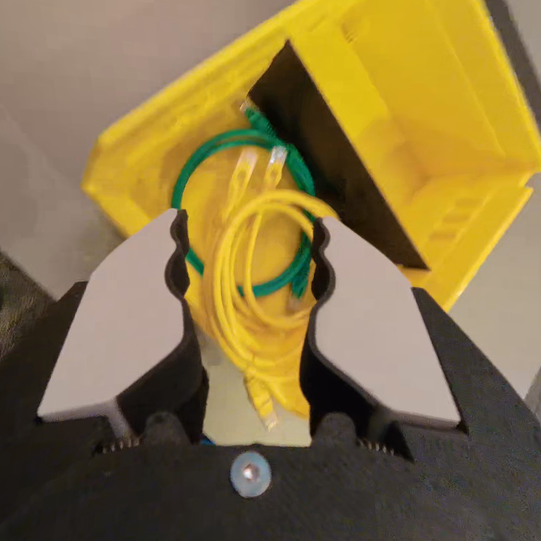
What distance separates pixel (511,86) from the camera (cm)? 26.8 centimetres
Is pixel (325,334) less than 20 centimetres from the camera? yes
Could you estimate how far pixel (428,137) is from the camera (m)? 0.338 metres
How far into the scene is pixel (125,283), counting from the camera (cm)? 8.7 centimetres
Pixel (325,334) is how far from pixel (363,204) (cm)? 21.0 centimetres
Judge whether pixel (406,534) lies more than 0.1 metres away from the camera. no
